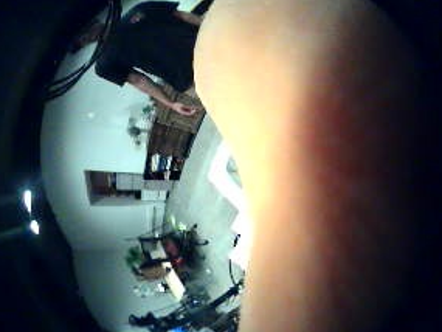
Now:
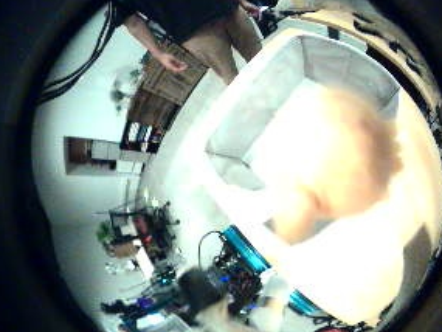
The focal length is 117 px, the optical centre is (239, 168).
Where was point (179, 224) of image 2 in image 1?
[207, 244]
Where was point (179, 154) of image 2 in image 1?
[200, 178]
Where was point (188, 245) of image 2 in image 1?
[219, 265]
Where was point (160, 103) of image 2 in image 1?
[176, 134]
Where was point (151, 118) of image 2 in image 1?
[169, 149]
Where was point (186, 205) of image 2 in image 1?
[213, 226]
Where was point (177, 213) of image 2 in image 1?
[205, 234]
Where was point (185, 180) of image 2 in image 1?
[209, 202]
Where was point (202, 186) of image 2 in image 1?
[226, 205]
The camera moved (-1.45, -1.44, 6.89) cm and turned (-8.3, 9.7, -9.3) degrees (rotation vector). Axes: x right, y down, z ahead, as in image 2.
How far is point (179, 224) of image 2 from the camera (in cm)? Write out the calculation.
Match in image 1: (207, 244)
Lens distortion: too large to triangulate
Depth by eye ≈ 168.1 cm
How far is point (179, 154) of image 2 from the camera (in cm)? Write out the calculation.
Match in image 1: (200, 178)
Lens distortion: too large to triangulate
Depth by eye ≈ 175.3 cm
